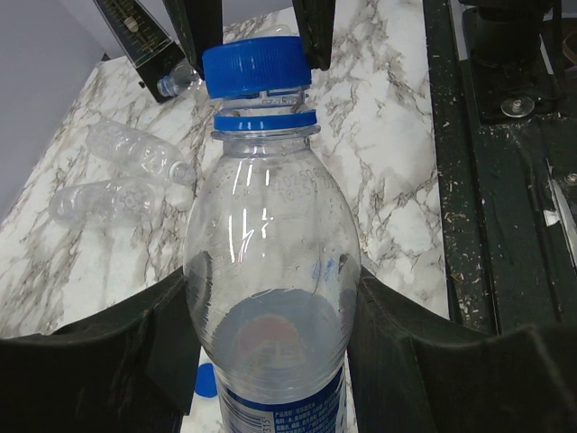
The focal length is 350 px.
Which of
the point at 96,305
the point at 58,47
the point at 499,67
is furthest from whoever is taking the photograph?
the point at 58,47

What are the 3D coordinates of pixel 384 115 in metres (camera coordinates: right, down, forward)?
(0.115, -0.128, 0.432)

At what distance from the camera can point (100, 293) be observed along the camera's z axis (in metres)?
0.445

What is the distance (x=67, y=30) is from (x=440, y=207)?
84.9cm

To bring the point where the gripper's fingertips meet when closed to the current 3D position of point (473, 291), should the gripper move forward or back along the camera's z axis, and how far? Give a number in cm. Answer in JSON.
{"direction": "forward", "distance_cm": 16.5}

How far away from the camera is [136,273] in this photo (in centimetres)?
44.0

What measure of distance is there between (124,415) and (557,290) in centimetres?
32.3

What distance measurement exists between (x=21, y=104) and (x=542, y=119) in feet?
2.730

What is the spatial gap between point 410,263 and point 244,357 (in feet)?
0.858

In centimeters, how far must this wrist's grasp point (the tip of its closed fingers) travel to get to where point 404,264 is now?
21.6

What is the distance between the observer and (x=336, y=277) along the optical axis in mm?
101

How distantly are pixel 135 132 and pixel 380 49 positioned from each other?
1.197ft

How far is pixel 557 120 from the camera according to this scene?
1.141 ft

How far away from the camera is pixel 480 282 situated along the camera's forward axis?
316mm

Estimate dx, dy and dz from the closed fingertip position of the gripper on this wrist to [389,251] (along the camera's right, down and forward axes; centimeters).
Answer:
(10.3, 1.1, 19.4)

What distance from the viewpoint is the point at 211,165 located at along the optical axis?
0.493 meters

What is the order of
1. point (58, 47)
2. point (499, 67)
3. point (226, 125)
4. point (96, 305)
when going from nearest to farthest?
1. point (226, 125)
2. point (499, 67)
3. point (96, 305)
4. point (58, 47)

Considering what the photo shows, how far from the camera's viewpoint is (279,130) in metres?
0.093

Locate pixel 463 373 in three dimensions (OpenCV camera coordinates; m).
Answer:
(0.024, 0.021, 0.048)

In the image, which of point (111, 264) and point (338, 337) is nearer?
point (338, 337)

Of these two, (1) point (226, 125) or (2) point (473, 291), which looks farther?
(2) point (473, 291)

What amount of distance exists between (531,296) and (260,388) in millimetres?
274

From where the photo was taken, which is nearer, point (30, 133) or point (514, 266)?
point (514, 266)

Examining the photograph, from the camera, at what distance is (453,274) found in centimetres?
32.7

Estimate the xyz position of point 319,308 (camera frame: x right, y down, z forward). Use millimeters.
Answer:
(8, 24, 98)

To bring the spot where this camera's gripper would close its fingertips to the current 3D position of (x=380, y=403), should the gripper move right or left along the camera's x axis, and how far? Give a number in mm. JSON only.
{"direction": "right", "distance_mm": 28}

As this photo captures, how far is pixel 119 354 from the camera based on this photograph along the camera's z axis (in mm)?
67
